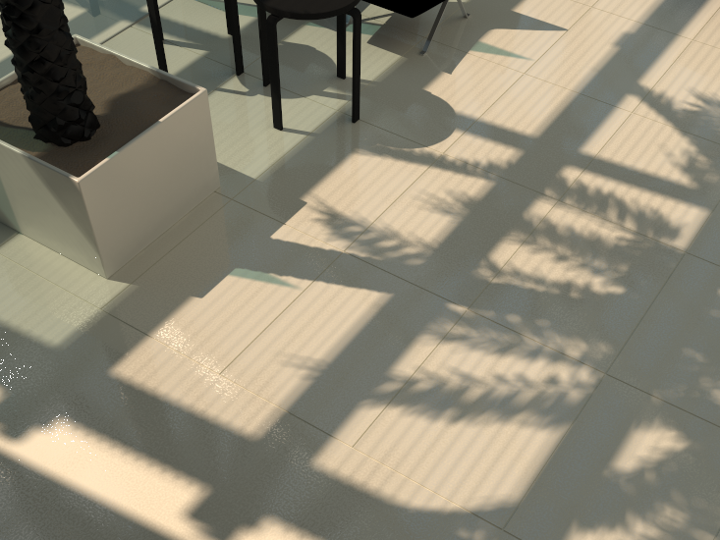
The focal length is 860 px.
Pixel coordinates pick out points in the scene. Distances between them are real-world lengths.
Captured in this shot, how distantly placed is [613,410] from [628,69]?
319 cm

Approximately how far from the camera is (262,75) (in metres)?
6.26

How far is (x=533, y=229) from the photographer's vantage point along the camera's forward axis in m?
5.26

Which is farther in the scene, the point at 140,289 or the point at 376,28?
the point at 376,28

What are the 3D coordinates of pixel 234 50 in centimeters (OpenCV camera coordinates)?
(-85, -145, 629)

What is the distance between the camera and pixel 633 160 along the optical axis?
5776 mm

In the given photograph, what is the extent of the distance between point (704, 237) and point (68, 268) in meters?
3.70

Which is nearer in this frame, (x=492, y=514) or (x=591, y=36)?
(x=492, y=514)

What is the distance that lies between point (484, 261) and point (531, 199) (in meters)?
0.66

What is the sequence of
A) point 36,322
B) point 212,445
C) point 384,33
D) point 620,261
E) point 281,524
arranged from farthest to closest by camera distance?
point 384,33 > point 620,261 > point 36,322 > point 212,445 > point 281,524

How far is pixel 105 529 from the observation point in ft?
12.1

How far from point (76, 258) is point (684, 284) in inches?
135

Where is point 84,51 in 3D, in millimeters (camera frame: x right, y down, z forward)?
(-1602, -1236, 5395)

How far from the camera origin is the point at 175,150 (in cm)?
500

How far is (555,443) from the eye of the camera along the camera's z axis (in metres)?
4.09

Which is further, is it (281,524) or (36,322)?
(36,322)

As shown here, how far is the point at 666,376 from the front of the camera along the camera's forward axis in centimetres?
442

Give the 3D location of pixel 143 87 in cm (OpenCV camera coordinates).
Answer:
(-121, -99, 513)

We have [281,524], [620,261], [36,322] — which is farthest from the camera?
[620,261]

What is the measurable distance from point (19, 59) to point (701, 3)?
5261 millimetres

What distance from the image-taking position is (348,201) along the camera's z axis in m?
5.42

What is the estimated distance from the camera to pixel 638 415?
4226 millimetres

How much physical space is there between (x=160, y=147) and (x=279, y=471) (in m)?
1.97
